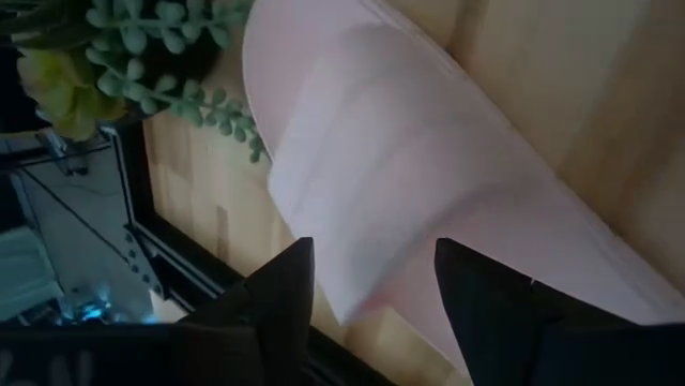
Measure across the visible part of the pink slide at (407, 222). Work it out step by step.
Physical span ~ 10.2 cm
Edge pixels: (328, 299), (510, 123)
Span in pixels = sqrt((510 - 328)**2 + (299 - 123)**2) = 253 px
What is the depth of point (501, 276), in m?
0.078
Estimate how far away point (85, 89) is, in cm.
17.2
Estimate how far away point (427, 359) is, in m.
0.205
